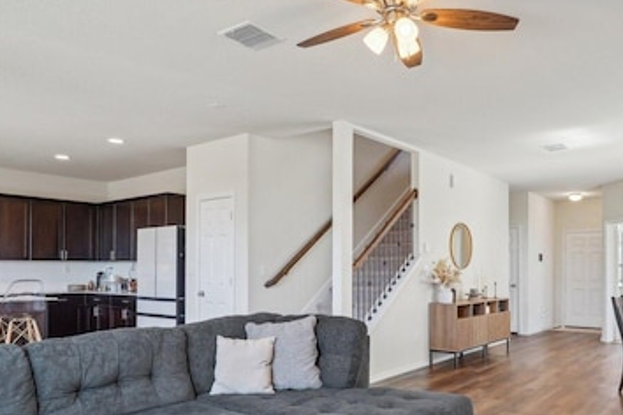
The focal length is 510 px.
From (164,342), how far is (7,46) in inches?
86.0

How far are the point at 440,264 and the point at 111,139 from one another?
412cm

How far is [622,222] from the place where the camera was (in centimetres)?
774

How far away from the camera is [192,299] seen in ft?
20.6

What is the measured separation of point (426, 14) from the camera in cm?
257

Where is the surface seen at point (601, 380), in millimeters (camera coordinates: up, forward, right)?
(-1890, 5034, 3172)

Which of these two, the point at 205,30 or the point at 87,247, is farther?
the point at 87,247

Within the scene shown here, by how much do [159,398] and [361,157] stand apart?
5334 millimetres

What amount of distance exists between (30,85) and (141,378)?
2.73m

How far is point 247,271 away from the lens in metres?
5.63

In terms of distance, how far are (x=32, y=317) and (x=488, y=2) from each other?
5873 mm

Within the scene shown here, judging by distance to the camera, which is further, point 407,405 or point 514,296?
point 514,296

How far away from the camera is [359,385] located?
3276 mm

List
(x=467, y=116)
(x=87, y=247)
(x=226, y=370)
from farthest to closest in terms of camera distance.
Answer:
(x=87, y=247) → (x=467, y=116) → (x=226, y=370)

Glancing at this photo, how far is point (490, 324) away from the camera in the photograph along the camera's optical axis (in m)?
6.54

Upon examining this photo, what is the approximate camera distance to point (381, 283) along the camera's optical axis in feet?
20.4

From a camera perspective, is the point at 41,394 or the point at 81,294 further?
the point at 81,294

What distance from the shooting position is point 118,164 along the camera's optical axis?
7.73 m

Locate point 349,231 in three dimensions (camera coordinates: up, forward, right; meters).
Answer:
(-0.25, 5.03, 0.39)

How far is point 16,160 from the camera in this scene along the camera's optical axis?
25.2ft

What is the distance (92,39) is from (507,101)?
3.14 meters

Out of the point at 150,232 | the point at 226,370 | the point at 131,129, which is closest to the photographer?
the point at 226,370

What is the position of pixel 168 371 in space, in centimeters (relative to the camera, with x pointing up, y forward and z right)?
(-99, 310, -84)
